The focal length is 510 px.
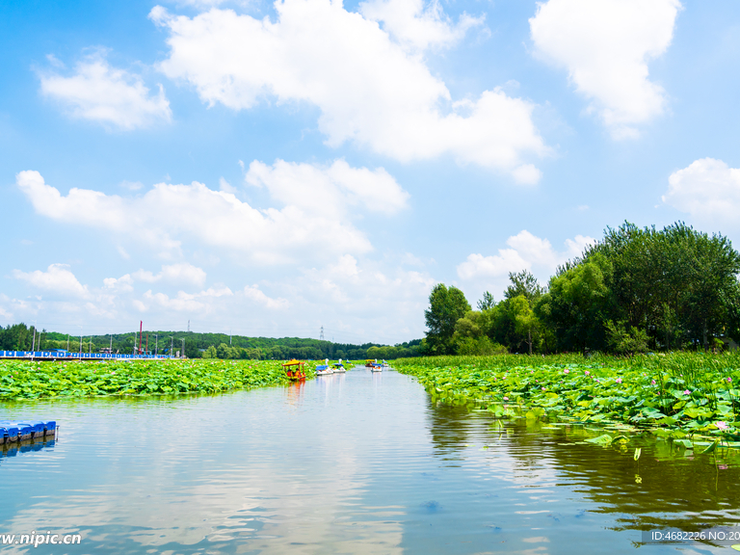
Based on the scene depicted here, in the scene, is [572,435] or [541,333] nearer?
[572,435]

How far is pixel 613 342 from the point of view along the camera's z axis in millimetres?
43823

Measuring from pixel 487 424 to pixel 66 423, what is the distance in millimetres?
8581

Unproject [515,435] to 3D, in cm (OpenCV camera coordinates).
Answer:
(255, 278, 905)

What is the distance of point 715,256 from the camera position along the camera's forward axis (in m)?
45.0

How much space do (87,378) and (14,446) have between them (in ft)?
47.1

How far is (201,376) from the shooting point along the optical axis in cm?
2478

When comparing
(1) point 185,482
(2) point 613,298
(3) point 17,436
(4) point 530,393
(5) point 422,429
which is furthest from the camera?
(2) point 613,298

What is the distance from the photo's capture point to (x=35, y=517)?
4.47m

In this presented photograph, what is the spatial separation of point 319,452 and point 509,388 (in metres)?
10.8

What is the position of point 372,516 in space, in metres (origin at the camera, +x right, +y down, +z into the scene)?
(0.02, 2.11, 4.54)

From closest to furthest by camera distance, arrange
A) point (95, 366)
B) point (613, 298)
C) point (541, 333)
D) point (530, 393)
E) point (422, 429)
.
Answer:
point (422, 429), point (530, 393), point (95, 366), point (613, 298), point (541, 333)

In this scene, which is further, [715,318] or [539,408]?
[715,318]

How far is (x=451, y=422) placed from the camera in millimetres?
11165

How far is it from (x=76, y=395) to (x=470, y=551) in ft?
55.8

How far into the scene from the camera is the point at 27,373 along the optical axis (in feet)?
65.9

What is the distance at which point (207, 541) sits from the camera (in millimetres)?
3949

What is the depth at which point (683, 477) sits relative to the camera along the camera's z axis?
5.50 m

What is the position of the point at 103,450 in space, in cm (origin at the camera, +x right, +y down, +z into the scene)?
(-398, 259, 771)

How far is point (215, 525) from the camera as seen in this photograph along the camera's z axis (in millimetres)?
4318

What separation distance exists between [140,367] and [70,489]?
22777 mm

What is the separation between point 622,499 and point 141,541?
13.9 ft

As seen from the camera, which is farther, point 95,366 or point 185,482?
point 95,366
